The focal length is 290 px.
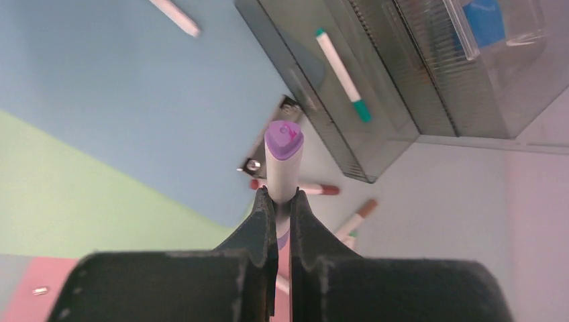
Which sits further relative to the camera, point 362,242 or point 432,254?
point 432,254

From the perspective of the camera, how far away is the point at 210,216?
0.305 metres

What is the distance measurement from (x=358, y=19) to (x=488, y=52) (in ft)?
0.396

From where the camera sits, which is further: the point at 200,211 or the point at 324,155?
the point at 324,155

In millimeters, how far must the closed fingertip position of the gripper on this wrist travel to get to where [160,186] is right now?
186

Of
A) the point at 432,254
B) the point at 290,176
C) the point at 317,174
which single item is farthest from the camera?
the point at 432,254

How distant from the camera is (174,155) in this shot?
290 mm

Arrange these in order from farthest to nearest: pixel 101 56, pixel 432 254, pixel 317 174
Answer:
pixel 432 254
pixel 317 174
pixel 101 56

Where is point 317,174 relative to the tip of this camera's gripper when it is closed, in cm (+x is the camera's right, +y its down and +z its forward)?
(3.9, 0.0, 21.0)

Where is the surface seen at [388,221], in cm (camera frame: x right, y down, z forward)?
(14.4, 8.5, 40.9)

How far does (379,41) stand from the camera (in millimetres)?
287

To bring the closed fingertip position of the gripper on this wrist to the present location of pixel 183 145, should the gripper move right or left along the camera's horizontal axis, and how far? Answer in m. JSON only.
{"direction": "left", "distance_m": 0.103}

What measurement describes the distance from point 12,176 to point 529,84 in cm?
46.7

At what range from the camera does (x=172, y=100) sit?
11.26 inches

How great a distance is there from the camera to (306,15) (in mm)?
329

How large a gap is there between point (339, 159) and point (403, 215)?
0.495ft

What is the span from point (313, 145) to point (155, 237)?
0.202 meters

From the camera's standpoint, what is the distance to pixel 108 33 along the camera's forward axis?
0.862 feet

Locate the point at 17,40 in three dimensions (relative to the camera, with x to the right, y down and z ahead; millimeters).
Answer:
(-226, -101, 241)

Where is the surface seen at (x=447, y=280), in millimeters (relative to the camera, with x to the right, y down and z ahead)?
(18, 13, 31)

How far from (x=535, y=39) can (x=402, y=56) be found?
4.95 inches

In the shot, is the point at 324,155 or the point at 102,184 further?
the point at 324,155

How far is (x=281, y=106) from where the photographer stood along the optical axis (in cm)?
32.2

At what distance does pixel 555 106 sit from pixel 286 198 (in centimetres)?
26.3

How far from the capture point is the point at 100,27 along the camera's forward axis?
0.260 m

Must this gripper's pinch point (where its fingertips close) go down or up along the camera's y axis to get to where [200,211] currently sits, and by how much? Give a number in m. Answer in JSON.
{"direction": "down", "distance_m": 0.036}

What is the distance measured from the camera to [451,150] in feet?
1.431
